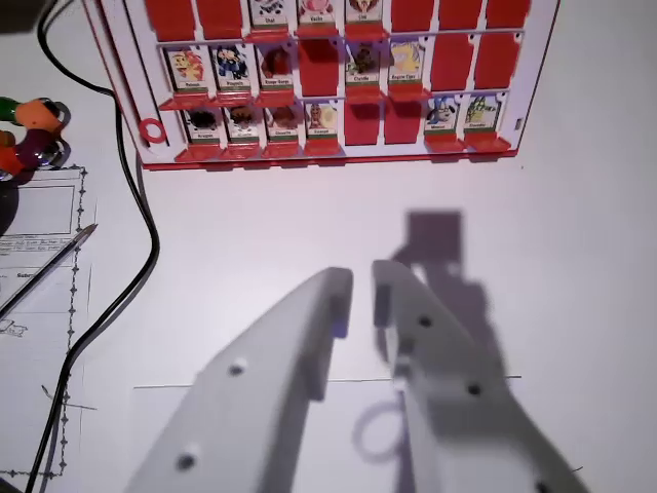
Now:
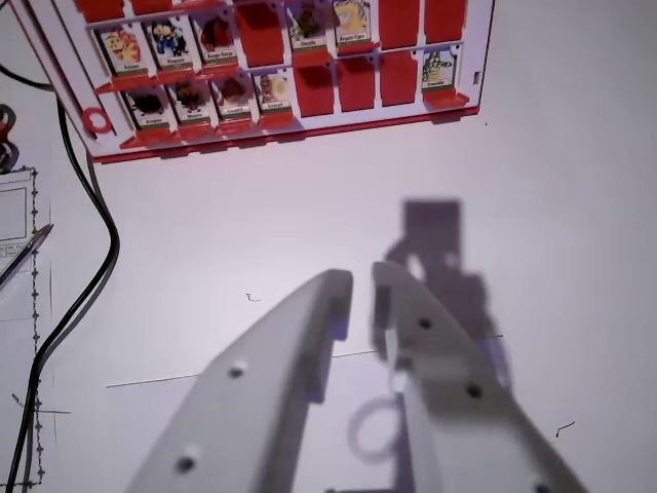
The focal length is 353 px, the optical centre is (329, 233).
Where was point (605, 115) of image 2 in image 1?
[637, 169]
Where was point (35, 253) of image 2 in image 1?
[77, 250]
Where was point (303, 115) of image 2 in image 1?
[347, 143]
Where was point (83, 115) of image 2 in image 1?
[141, 124]
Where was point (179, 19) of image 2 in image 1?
[244, 46]
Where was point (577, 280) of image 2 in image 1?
[598, 328]
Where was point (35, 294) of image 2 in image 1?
[73, 289]
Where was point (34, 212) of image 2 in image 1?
[80, 210]
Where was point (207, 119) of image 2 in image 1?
[256, 139]
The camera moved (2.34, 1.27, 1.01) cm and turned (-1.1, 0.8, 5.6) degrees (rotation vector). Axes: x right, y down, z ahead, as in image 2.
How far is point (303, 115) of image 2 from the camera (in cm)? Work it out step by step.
Match in image 1: (347, 143)
Lens distortion: small
Without the rotation = (347, 143) rotated by (1.1, -0.8, -5.6) degrees = (333, 135)
Parallax in x = 333 - 303 = 30 px
Pixels from centre = 333 - 329 = 4 px
Depth = (focal length × move right - pixels from centre × move ahead) / parallax = (353 × 2.34 - 4 × 1.01) / 30 = (826.02 - 4.04) / 30 = 821.98 / 30 = 27.4 cm
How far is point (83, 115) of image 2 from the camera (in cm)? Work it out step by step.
Match in image 1: (141, 124)
Lens distortion: small
Without the rotation = (141, 124) rotated by (1.1, -0.8, -5.6) degrees = (123, 135)
Parallax in x = 123 - 83 = 40 px
Pixels from centre = 123 - 329 = -206 px
Depth = (focal length × move right - pixels from centre × move ahead) / parallax = (353 × 2.34 - (-206) × 1.01) / 40 = (826.02 - (-208.06)) / 40 = 1034.08 / 40 = 25.9 cm
